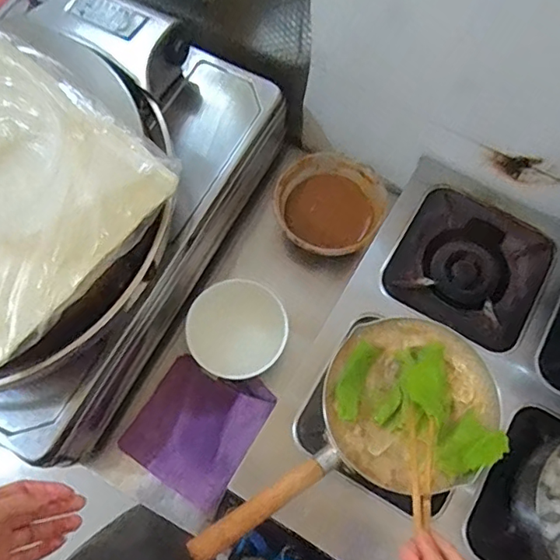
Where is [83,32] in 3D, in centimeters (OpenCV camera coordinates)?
(-24.5, -31.0, 66.6)

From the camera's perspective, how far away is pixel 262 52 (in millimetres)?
739

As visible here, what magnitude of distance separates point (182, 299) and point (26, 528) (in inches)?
13.61

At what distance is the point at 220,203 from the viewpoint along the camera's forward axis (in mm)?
711

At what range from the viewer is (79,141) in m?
0.553

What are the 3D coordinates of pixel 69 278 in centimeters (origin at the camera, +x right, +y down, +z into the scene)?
(-19.9, -0.2, 50.5)

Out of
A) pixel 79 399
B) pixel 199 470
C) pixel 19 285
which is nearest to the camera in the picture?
pixel 19 285

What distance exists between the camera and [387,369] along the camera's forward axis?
0.577m

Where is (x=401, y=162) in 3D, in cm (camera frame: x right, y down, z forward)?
(17.5, -16.9, 76.5)

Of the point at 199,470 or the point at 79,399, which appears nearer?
the point at 79,399

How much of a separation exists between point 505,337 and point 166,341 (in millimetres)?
458

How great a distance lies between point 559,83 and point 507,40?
0.080 m

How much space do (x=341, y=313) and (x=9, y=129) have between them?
427 mm

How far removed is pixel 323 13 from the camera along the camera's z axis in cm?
64.4

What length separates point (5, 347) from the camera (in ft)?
1.616

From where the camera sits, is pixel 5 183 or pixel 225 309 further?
pixel 225 309

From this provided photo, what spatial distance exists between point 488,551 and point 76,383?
48.9cm

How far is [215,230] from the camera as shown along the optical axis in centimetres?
73.7

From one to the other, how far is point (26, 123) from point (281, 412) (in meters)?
0.422

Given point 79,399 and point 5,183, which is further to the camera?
point 79,399

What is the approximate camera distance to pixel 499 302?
2.255 ft

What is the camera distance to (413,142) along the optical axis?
0.746m

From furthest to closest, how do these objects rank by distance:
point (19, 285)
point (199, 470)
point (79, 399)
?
point (199, 470) → point (79, 399) → point (19, 285)
